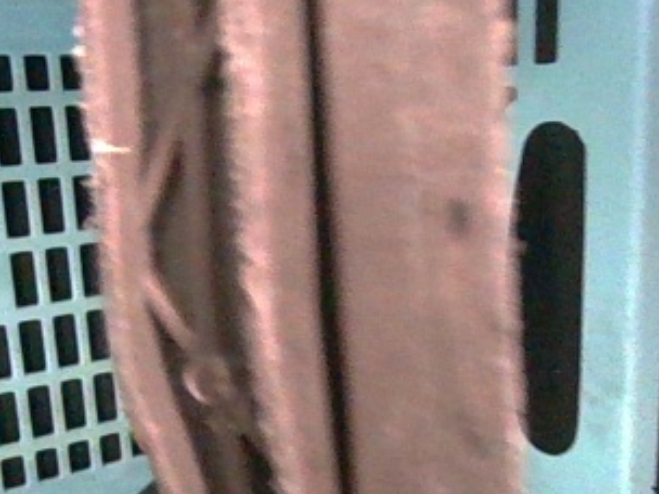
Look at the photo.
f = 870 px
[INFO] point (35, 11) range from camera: 12.7 inches.
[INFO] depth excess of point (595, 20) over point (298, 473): 6.4 inches.
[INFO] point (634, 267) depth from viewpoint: 9.6 inches.
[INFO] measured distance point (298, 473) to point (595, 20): 7.7 inches.
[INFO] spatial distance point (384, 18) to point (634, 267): 7.5 inches.
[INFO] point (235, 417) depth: 3.0 inches.
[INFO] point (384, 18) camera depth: 2.9 inches.
